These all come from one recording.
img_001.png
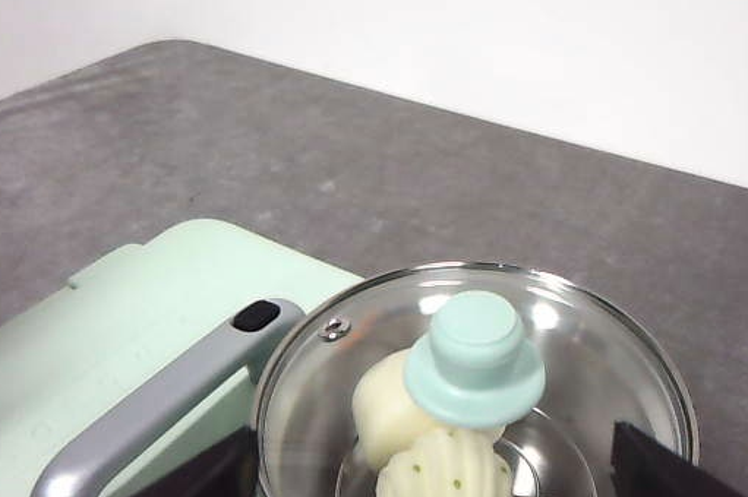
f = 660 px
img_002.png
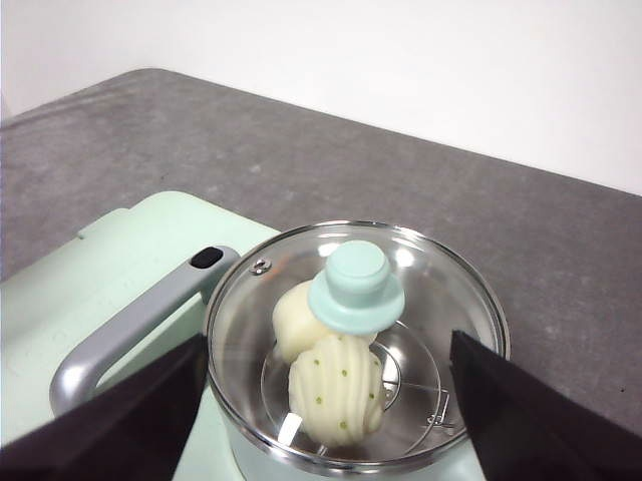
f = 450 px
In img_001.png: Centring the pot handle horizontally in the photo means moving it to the right.
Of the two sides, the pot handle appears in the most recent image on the left.
